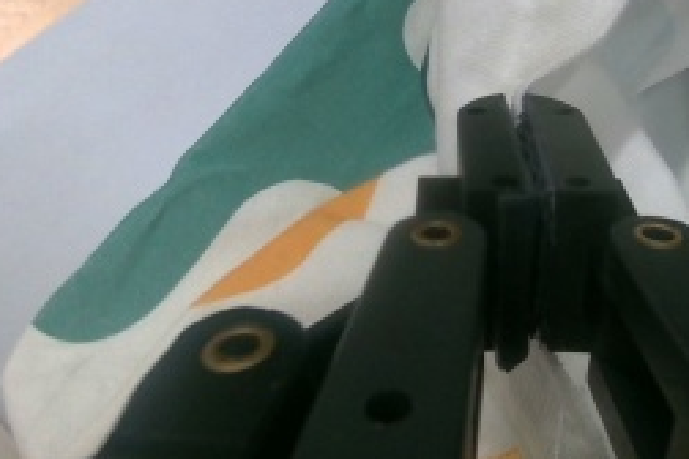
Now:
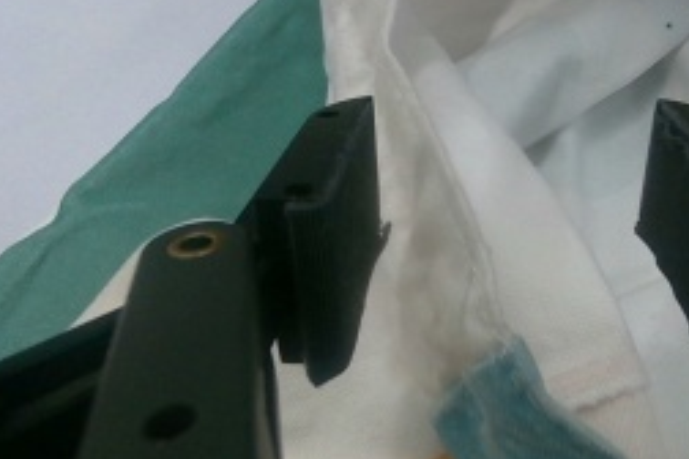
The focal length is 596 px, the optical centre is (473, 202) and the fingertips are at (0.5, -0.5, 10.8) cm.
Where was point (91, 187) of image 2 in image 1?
[200, 151]
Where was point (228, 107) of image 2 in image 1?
[316, 79]
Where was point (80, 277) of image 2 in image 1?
[192, 232]
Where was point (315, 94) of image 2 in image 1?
[396, 67]
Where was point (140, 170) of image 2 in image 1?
[240, 136]
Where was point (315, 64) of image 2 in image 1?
[395, 40]
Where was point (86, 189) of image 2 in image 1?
[196, 154]
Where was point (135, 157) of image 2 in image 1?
[236, 124]
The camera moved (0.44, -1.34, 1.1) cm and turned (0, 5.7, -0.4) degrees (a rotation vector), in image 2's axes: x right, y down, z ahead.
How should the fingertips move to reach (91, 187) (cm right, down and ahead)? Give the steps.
Same point in image 1: (200, 151)
Lens distortion: small
Corrected for the turn = (200, 151) rotated by (0, -5.7, 0.4) degrees = (125, 146)
Shift in y = 146 − 187 = -41 px
Pixels from centre = 146 − 202 = -56 px
Depth = (focal length × move down − pixels from centre × move ahead) / shift = (596 × (-1.34) − (-56) × 1.1) / (-41) = (-798.64 − (-61.6)) / (-41) = -737.04 / (-41) = 18.0 cm
Right of the camera ≈ -11.7 cm
Down from the camera ≈ -0.5 cm
Offset = (right, down, depth) − fingertips = (-11.7, -0.5, 18.0) − (0.5, -0.5, 10.8) = (-12.2, 0.0, 7.2) cm
If I closed now, would that point be between the fingertips? no
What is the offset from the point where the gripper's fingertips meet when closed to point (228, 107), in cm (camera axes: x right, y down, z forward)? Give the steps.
Same point in image 1: (316, 79)
Lens distortion: small
Corrected for the turn = (316, 79) rotated by (0, -5.7, 0.4) degrees = (252, 74)
Shift in y = 74 − 107 = -33 px
Pixels from centre = 74 − 202 = -128 px
Depth = (focal length × move down − pixels from centre × move ahead) / shift = (596 × (-1.34) − (-128) × 1.1) / (-33) = (-798.64 − (-140.8)) / (-33) = -657.84 / (-33) = 19.9 cm
Right of the camera = (x − centre x) × depth / focal length = (228 − 473) × 19.9 / 596 = -8.2 cm
Down from the camera = (y − centre y) × depth / focal length = (107 − 202) × 19.9 / 596 = -3.2 cm
Offset = (right, down, depth) − fingertips = (-8.2, -3.2, 19.9) − (0.5, -0.5, 10.8) = (-8.7, -2.7, 9.1) cm
If I closed now, would that point be between the fingertips? no
